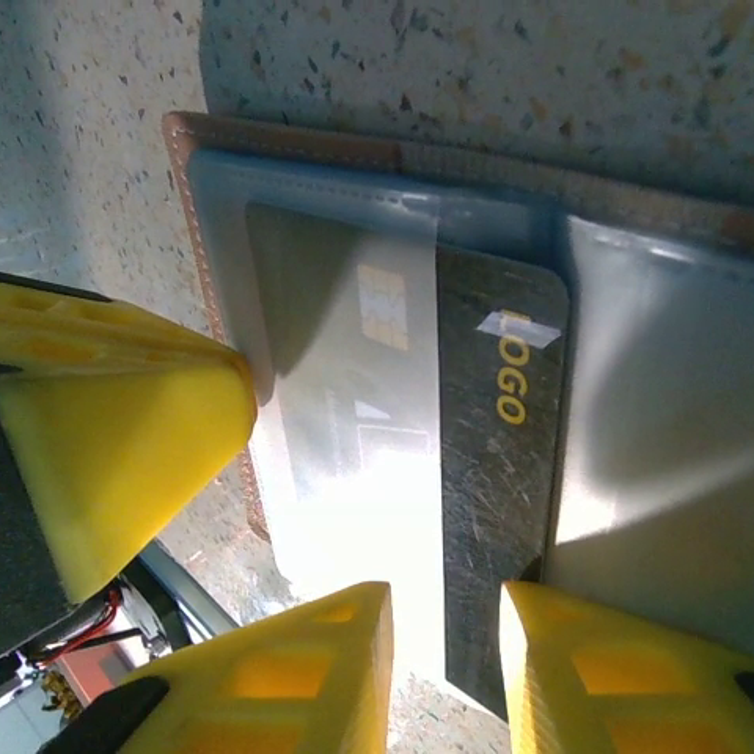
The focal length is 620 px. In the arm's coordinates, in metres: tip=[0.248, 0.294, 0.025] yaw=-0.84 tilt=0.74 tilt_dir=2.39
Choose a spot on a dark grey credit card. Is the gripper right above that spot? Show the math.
Dark grey credit card: pixel (503, 307)
Where the gripper would land: (479, 581)
Offset right in the picture ≈ 0.003 m
Offset up in the picture ≈ 0.048 m
Picture right, in the arm's axes = (cos(yaw), sin(yaw)) = (cos(-0.84), sin(-0.84)) = (0.667, -0.745)
Picture up, in the arm's axes = (-sin(yaw), cos(yaw)) = (0.745, 0.667)
Move = offset right * picture right + offset up * picture up = 0.003 * (0.667, -0.745) + 0.048 * (0.745, 0.667) = (0.038, 0.030) m
Target = tip + move = (0.248, 0.294) + (0.038, 0.030) = (0.286, 0.324) m
Length of the move = sqrt(0.038^2 + 0.030^2) = 0.048 m
Lined up (within 0.02 m)? 0.048 >= 0.02, so no
